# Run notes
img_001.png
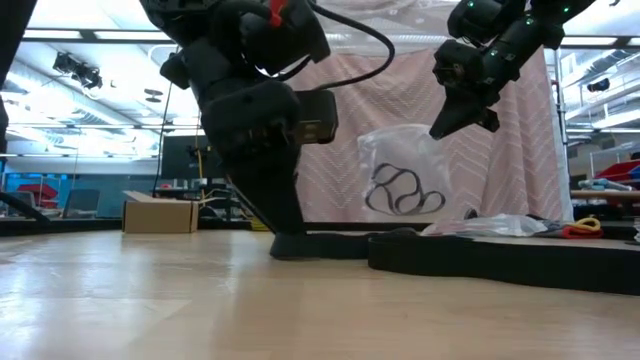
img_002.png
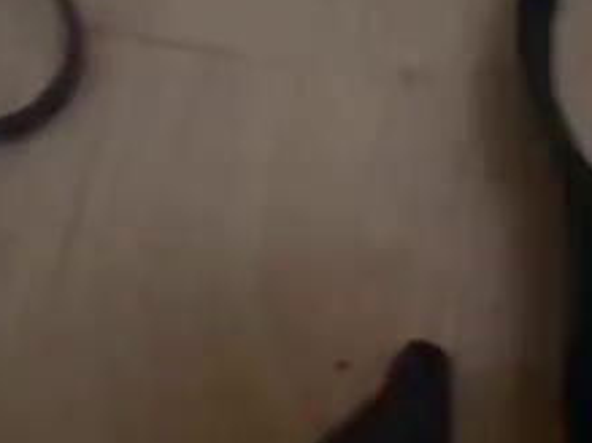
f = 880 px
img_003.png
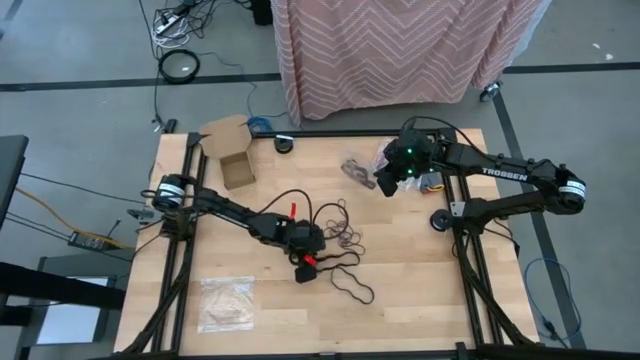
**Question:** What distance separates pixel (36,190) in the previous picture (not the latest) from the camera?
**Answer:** I'd say 106mm.

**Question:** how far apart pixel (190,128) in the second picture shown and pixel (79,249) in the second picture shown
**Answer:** 19mm

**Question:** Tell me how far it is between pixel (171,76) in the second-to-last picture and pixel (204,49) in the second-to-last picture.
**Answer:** About 5mm apart.

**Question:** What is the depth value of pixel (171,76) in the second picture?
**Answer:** It's 108mm away.

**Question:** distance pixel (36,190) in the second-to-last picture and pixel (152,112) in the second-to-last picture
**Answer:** It comes to 16mm.

